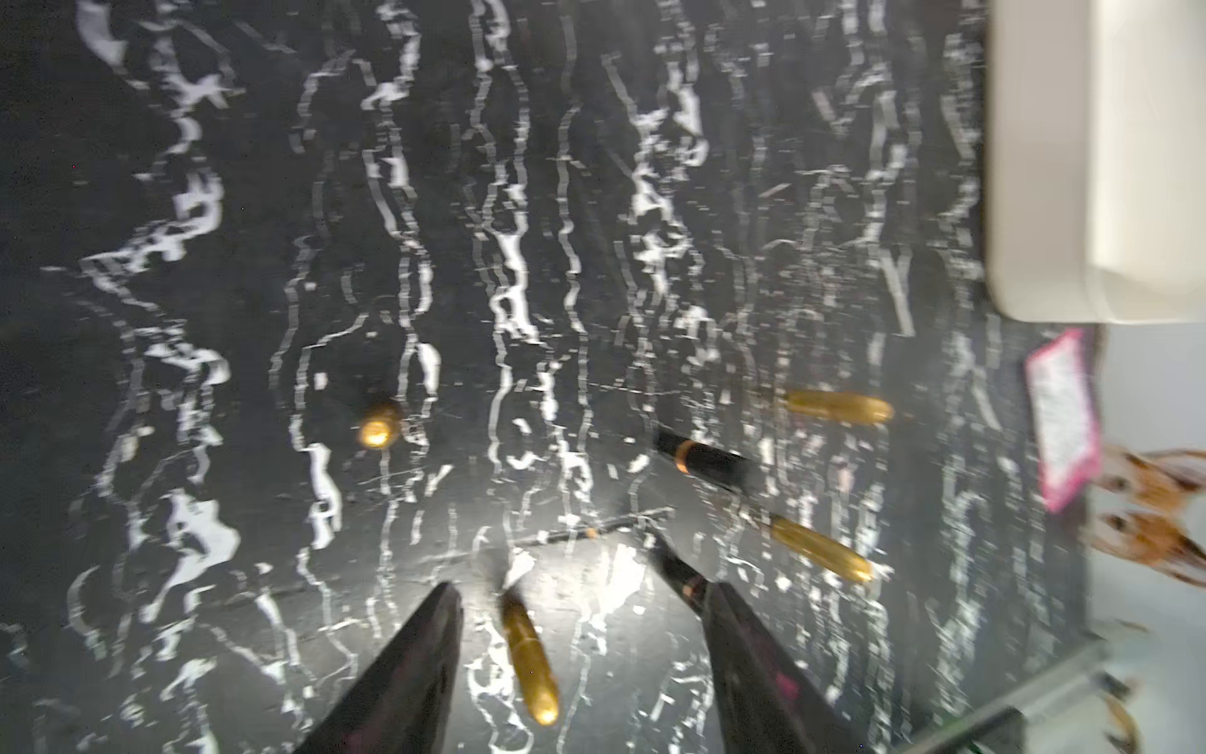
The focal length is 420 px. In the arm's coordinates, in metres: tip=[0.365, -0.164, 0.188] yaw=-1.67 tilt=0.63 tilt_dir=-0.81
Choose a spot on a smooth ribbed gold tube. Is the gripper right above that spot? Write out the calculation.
Smooth ribbed gold tube: at (839, 406)
Going straight down, the gripper lands at: (466, 459)
Offset right in the picture ≈ 0.241 m
Offset up in the picture ≈ 0.024 m
Picture right, in the arm's axes = (cos(yaw), sin(yaw)) = (cos(-1.67), sin(-1.67)) = (-0.099, -0.995)
Picture up, in the arm's axes = (-sin(yaw), cos(yaw)) = (0.995, -0.099)
Move = offset right · picture right + offset up · picture up = 0.241 · (-0.099, -0.995) + 0.024 · (0.995, -0.099) = (0.000, -0.242) m
Target = tip + move = (0.365, -0.164) + (0.000, -0.242) = (0.365, -0.406) m
Distance to move = √(0.000² + (-0.242)²) = 0.242 m
Lined up (within 0.02 m)? 0.242 ≥ 0.02, so no
